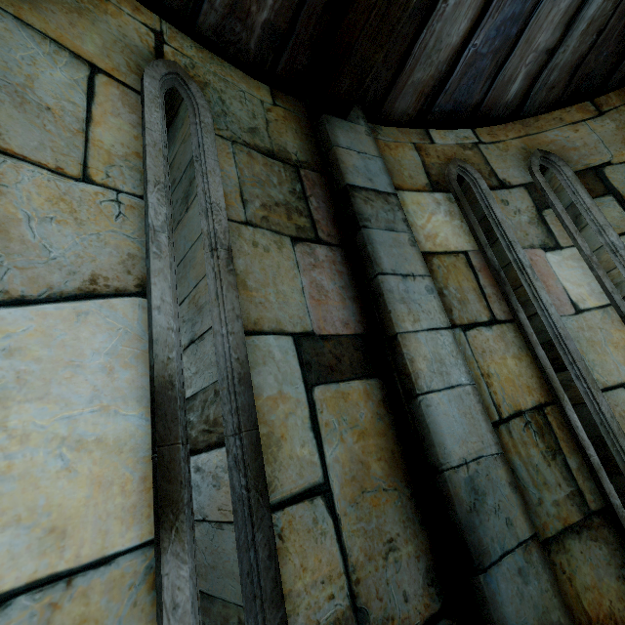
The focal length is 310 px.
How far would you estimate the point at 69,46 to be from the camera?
136cm

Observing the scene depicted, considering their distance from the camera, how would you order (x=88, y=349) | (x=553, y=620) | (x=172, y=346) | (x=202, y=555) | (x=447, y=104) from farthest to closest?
(x=447, y=104)
(x=553, y=620)
(x=202, y=555)
(x=172, y=346)
(x=88, y=349)

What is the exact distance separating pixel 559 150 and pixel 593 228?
91 cm

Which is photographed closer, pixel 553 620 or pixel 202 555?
pixel 202 555

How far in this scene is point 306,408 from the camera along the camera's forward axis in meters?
1.39

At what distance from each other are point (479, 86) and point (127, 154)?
308 centimetres

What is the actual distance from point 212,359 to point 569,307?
9.12ft

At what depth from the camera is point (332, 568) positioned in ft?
3.82

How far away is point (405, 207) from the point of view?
258 centimetres

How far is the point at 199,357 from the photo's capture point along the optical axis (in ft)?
4.40

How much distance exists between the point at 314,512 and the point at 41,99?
1872mm

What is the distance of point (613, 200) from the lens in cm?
287

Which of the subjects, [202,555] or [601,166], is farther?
[601,166]

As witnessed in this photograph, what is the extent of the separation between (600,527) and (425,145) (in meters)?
3.18

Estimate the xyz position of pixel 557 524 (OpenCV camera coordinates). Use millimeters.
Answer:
(1410, 1224, 1801)

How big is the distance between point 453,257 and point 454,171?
977 mm

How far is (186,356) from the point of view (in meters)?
1.45

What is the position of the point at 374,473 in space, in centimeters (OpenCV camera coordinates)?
(29, 75, 145)

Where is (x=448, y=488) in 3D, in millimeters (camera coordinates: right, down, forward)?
(651, 843, 1494)

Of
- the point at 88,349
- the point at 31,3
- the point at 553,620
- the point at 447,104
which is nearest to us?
the point at 88,349

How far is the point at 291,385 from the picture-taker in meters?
1.40

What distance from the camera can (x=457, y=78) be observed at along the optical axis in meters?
2.72

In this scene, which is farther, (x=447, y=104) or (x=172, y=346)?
(x=447, y=104)
